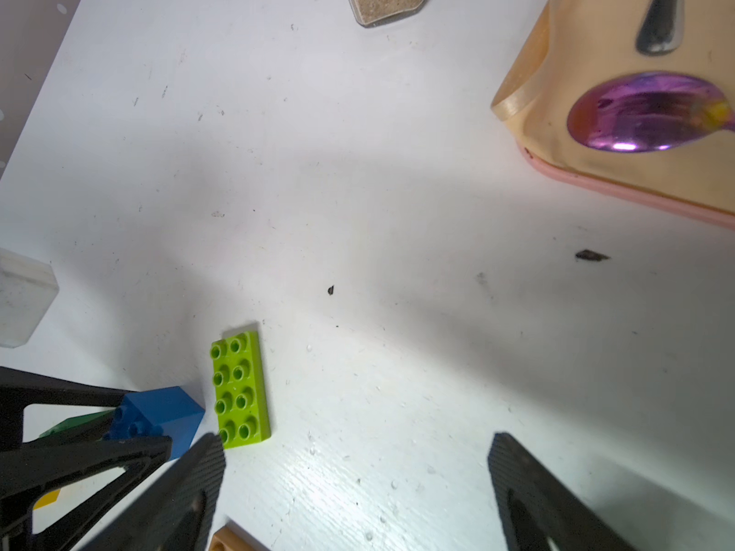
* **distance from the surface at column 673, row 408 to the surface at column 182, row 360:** 28 centimetres
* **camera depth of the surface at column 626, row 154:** 15 centimetres
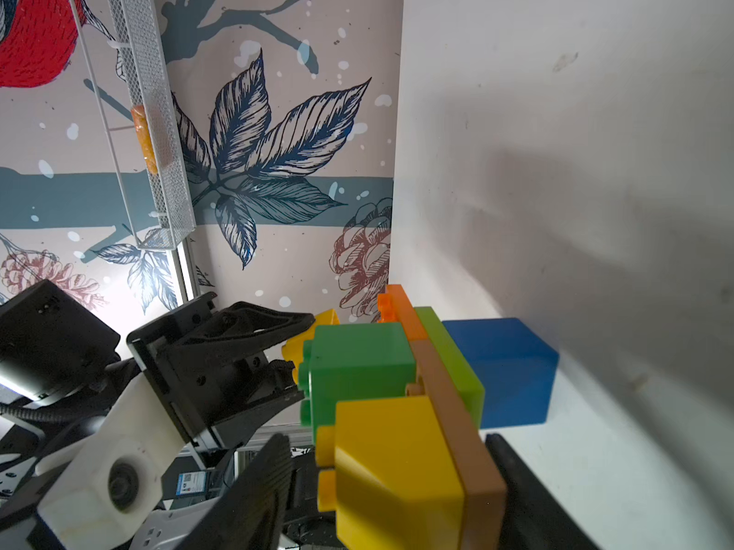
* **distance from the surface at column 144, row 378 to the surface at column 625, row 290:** 22 centimetres
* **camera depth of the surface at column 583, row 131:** 10 centimetres
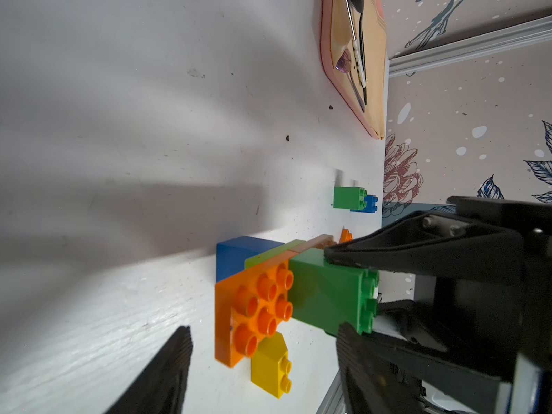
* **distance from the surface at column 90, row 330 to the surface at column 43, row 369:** 2 centimetres
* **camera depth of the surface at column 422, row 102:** 77 centimetres
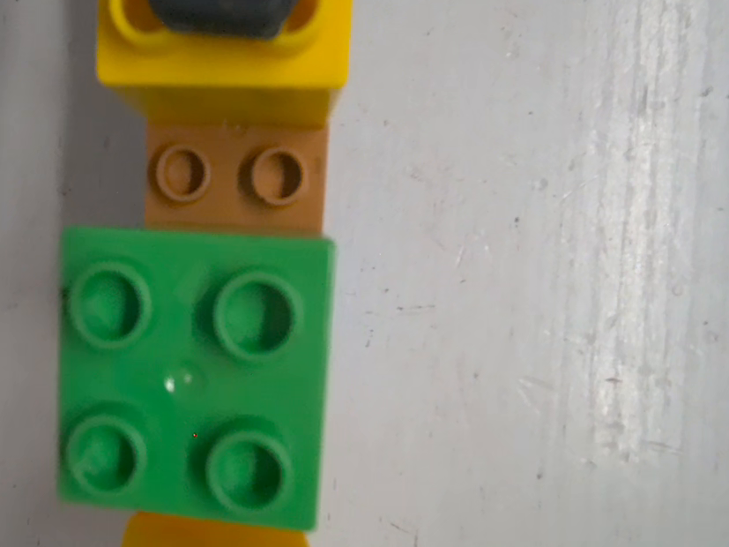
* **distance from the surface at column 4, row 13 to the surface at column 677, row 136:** 18 centimetres
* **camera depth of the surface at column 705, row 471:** 18 centimetres
